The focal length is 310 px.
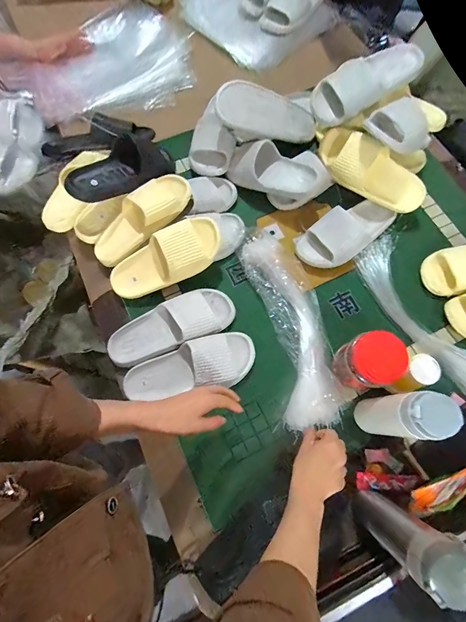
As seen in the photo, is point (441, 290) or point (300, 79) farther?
point (300, 79)

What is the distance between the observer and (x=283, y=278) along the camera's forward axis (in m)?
0.674

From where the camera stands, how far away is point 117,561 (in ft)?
1.020

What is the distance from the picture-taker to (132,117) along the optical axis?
89.2 centimetres

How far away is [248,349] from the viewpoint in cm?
63.1

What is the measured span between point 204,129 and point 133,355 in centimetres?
56.3

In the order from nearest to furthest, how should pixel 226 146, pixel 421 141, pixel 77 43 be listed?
pixel 421 141 → pixel 226 146 → pixel 77 43

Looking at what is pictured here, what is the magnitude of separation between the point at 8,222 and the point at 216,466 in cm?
101.3

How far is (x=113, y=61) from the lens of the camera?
39.62 inches

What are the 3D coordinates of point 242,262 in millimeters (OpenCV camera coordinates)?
(22, -110, 699)

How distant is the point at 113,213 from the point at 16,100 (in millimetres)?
331

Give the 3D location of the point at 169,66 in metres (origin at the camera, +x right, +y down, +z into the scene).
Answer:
(-0.196, -0.750, 0.949)

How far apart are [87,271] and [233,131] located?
49.2 cm

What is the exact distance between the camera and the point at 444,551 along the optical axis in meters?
0.356

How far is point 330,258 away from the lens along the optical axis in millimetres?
704

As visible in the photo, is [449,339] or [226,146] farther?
[226,146]

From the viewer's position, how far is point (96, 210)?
28.13 inches

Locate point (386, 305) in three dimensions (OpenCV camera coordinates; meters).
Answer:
(0.349, -0.013, 0.702)

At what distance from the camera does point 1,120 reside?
696mm

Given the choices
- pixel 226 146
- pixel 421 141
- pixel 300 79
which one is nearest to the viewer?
pixel 421 141

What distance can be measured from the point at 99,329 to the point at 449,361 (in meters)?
0.852

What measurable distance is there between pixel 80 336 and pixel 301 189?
26.83 inches

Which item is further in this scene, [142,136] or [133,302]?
[142,136]
